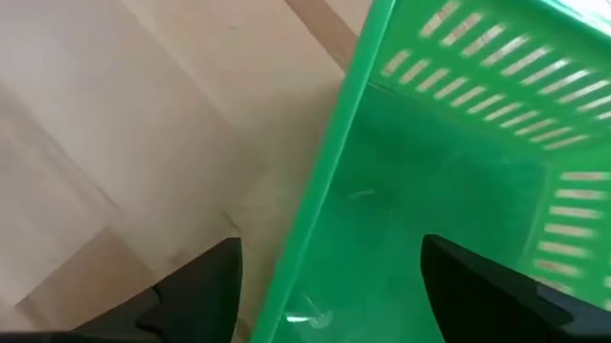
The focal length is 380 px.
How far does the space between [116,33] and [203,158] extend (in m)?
0.05

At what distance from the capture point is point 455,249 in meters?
0.09

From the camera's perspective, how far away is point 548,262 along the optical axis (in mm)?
147

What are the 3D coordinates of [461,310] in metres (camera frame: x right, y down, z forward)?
(0.035, 0.031, 0.083)

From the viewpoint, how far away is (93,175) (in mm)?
117

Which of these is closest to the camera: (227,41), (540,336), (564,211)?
(540,336)

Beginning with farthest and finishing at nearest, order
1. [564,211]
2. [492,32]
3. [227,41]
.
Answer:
[564,211] > [227,41] > [492,32]

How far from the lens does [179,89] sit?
0.403 feet

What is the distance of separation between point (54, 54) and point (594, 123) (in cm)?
17.6

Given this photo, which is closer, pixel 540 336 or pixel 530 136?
pixel 540 336

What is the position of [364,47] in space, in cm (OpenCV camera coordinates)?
(1.2, -2.6, 8.0)

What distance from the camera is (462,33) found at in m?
0.11

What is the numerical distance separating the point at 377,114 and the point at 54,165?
0.11 meters

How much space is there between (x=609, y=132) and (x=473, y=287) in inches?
3.73

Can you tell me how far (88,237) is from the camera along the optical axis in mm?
116

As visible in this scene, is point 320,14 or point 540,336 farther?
point 320,14

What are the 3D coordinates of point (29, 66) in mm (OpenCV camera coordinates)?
(-84, -32, 114)

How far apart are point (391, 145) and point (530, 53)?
52 millimetres

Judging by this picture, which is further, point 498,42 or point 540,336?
point 498,42

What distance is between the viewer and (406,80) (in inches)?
5.30

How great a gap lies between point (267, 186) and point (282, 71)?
0.04 m

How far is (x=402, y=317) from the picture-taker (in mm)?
141

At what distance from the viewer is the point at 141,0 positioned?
0.395 ft
